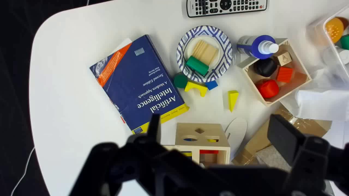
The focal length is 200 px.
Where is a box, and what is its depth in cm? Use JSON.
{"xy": [203, 134], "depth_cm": 56.3}
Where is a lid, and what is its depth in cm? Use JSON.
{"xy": [195, 154], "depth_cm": 51.8}
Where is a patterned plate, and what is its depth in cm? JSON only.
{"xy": [228, 51], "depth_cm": 54.3}
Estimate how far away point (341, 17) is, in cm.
51.2
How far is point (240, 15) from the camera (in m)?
0.539
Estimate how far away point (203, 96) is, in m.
0.590
